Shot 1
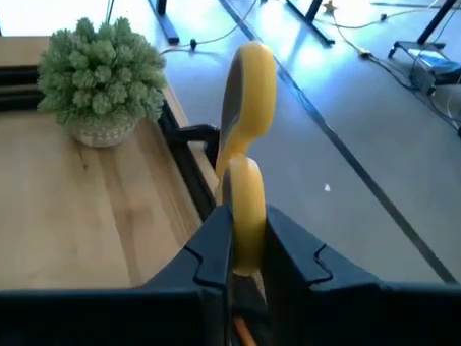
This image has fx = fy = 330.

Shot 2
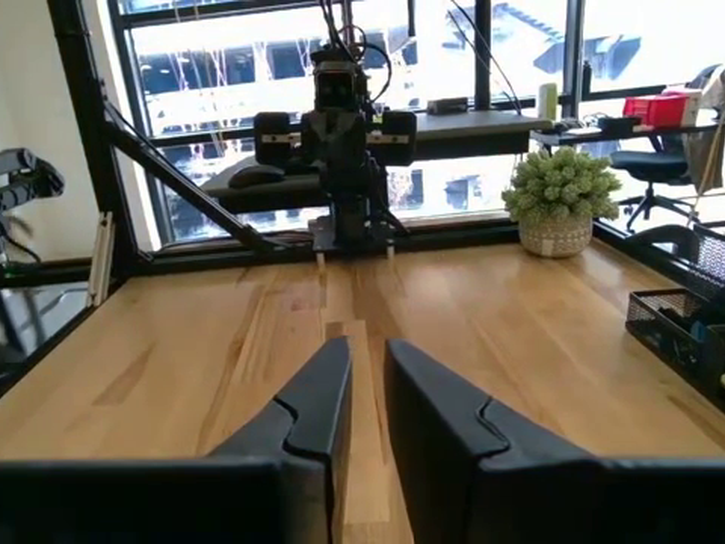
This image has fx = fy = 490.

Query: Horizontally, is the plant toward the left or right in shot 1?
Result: Left
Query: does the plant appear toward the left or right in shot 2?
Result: Right
